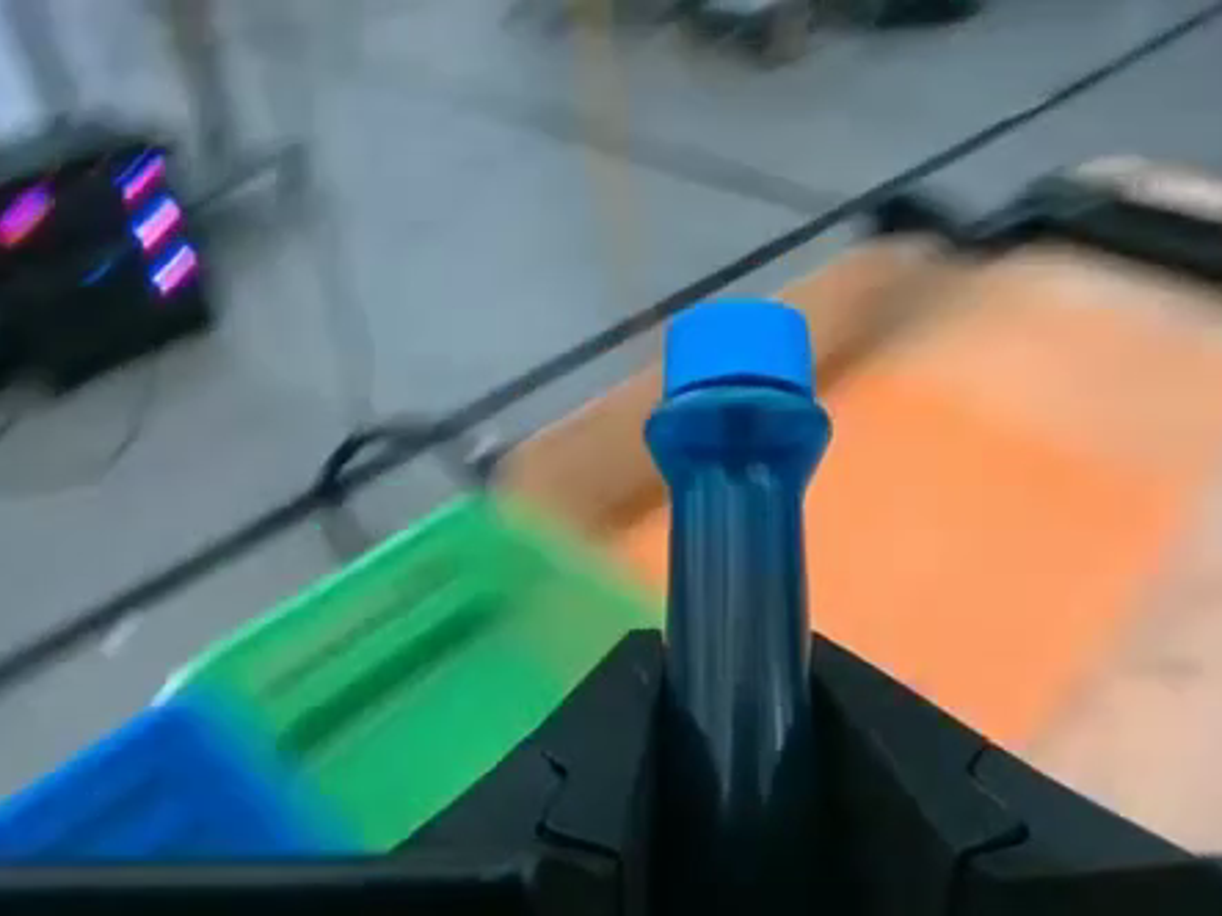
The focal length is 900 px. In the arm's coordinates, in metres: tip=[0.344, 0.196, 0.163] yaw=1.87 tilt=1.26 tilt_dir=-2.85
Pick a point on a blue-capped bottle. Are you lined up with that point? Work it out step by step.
Blue-capped bottle: at (732, 578)
Where the gripper would land, going straight down: (719, 662)
Error right in the image ≈ 0.000 m
Error up in the image ≈ -0.008 m (measured in the arm's xy plane; from this camera angle, the point appears above the landing spot)
Image right, in the arm's axes = (cos(yaw), sin(yaw)) = (cos(1.87), sin(1.87)) = (-0.295, 0.956)
Image up, in the arm's axes = (-sin(yaw), cos(yaw)) = (-0.956, -0.295)
Move = error right × image right + error up × image up = 0.000 × (-0.295, 0.956) + (-0.008) × (-0.956, -0.295) = (0.008, 0.002) m
Target = tip + move = (0.344, 0.196) + (0.008, 0.002) = (0.352, 0.198) m
Distance to move = √(0.008² + 0.002²) = 0.008 m
Lined up (within 0.02 m)? 0.008 < 0.02, so yes
